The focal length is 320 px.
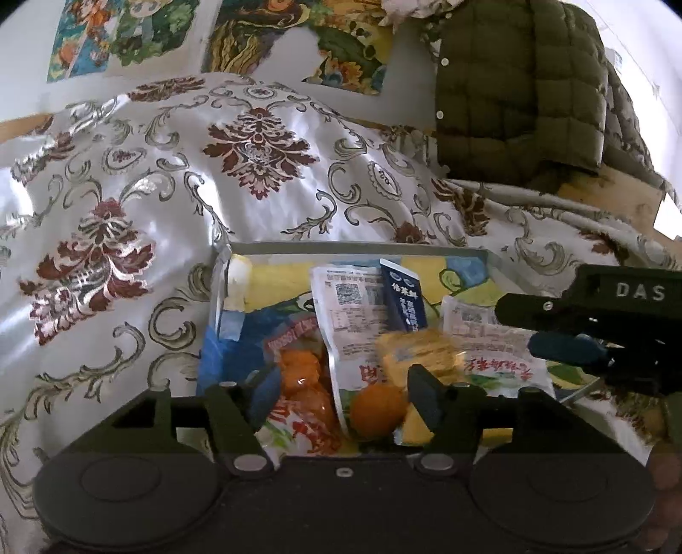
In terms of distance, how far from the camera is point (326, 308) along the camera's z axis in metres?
0.253

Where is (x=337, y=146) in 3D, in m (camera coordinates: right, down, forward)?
(-0.012, -0.230, 0.460)

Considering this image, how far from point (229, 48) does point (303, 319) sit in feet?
2.801

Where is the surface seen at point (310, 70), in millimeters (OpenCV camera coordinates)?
(-98, -640, 747)

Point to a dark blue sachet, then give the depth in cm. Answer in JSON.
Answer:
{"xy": [403, 300], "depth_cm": 27.2}

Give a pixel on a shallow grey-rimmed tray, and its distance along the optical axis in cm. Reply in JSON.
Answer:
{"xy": [353, 247], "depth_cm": 37.5}

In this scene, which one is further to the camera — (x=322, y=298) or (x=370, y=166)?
(x=370, y=166)

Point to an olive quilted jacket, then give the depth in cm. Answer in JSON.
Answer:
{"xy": [519, 93], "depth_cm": 48.9}

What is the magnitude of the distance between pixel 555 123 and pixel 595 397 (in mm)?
486

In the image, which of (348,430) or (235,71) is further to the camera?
(235,71)

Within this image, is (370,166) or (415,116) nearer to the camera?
(370,166)

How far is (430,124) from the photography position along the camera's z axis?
916 mm

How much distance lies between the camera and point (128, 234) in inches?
10.89

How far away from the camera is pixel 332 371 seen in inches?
8.33

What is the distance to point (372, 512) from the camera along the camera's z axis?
0.151ft

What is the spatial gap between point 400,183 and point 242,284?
291 mm

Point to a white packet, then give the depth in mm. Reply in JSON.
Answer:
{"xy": [345, 315], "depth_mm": 255}

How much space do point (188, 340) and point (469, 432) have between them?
231 millimetres

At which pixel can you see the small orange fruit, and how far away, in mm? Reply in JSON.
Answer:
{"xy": [377, 409], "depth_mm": 172}

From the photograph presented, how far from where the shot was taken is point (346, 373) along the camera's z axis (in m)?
0.212

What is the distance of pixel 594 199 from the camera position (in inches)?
17.10

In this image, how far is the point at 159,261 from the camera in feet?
0.925

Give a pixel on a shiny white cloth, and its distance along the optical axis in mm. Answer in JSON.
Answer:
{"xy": [179, 179], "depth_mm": 334}
